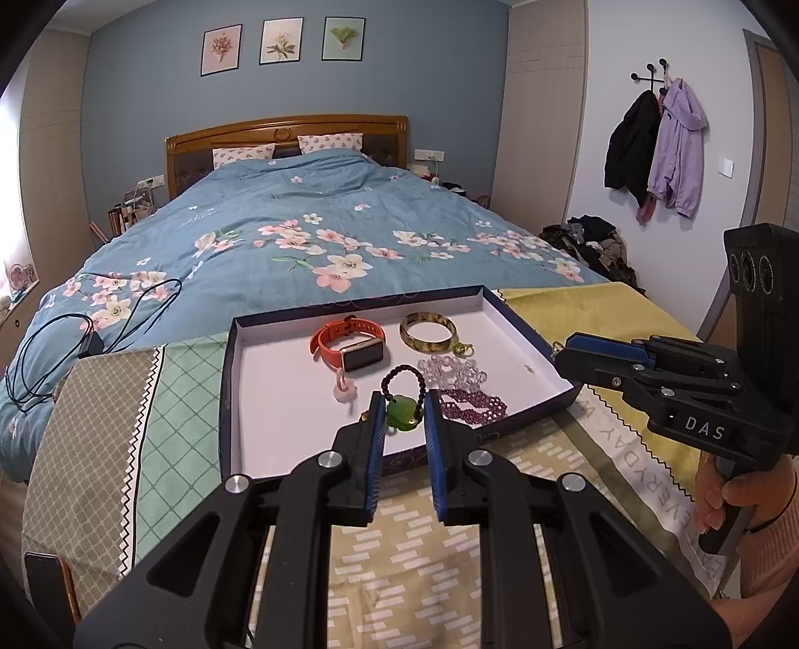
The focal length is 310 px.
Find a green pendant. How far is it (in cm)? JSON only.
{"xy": [400, 411], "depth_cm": 12.6}
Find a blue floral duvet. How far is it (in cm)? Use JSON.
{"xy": [323, 226], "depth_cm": 83.9}
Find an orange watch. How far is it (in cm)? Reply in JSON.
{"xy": [353, 357], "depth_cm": 27.3}
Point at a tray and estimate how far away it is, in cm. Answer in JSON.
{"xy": [281, 415], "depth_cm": 23.1}
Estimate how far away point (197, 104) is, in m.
1.399
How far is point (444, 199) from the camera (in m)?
1.264
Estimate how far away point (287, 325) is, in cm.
30.9
